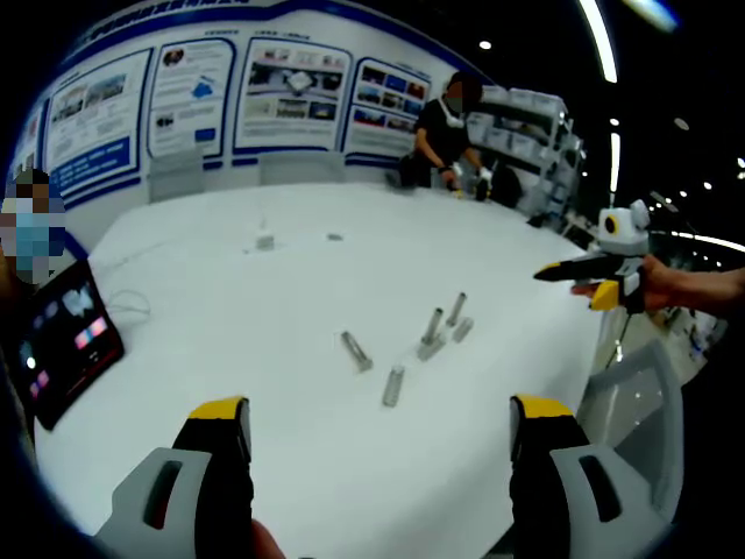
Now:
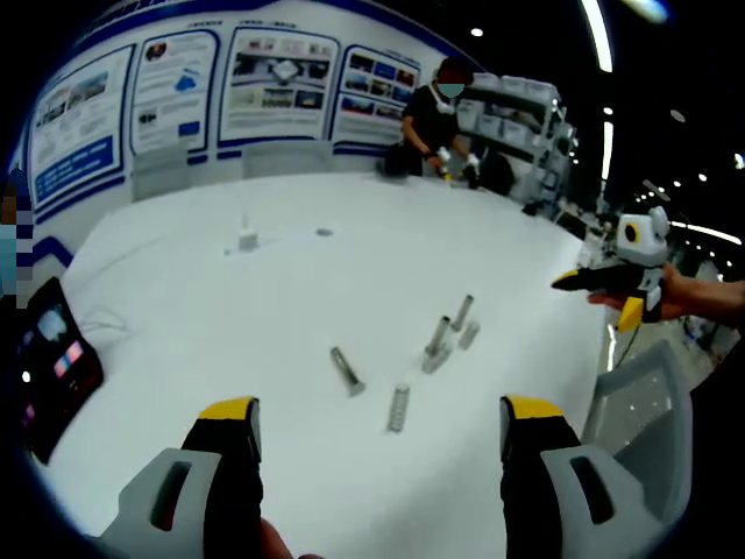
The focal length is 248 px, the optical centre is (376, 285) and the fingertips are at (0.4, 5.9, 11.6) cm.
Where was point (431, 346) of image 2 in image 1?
[426, 337]
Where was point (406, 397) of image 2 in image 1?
[401, 379]
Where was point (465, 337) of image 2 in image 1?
[458, 331]
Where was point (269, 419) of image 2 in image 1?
[273, 401]
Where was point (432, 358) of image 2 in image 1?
[427, 347]
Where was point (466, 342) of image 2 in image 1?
[459, 336]
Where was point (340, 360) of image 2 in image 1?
[350, 341]
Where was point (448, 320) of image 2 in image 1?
[442, 312]
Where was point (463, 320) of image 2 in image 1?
[457, 316]
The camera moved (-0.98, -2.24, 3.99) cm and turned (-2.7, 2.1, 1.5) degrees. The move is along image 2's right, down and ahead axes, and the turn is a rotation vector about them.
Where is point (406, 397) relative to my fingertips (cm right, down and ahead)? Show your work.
In image 1: (401, 379)
Lens distortion: too large to triangulate
Estimated depth: about 24.2 cm
Right of the camera: about 3.2 cm
Down from the camera: about 11.9 cm
Offset = (right, down, depth) - fingertips = (3.2, 11.9, 24.2) - (0.4, 5.9, 11.6) = (2.8, 6.0, 12.6) cm
Between the fingers? no
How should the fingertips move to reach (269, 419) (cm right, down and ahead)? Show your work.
In image 1: (273, 401)
Lens distortion: too large to triangulate
Estimated depth: about 19.3 cm
Right of the camera: about -10.1 cm
Down from the camera: about 12.7 cm
Offset = (right, down, depth) - fingertips = (-10.1, 12.7, 19.3) - (0.4, 5.9, 11.6) = (-10.5, 6.8, 7.7) cm
Between the fingers? no
